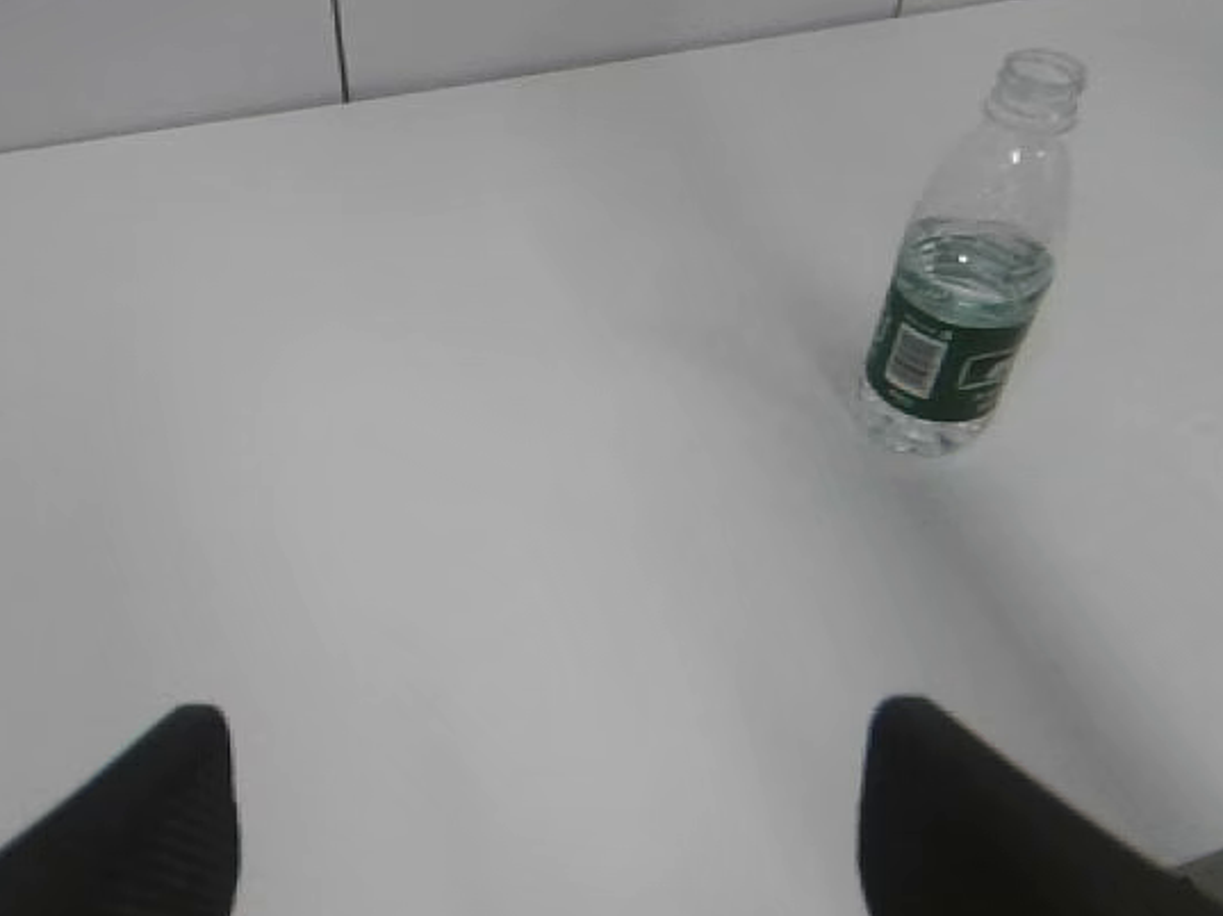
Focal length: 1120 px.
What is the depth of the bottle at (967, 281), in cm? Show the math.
Physical size ≈ 17.0 cm
Edges: (894, 450), (1066, 55)
Size in pixels = sqrt((1066 - 894)^2 + (450 - 55)^2) = 431 px
Depth = focal length * physical size / size in pixels = 1120 * 17.0 / 431 = 44.2 cm
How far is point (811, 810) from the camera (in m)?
0.386
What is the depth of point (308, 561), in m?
0.461
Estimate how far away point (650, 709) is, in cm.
41.3
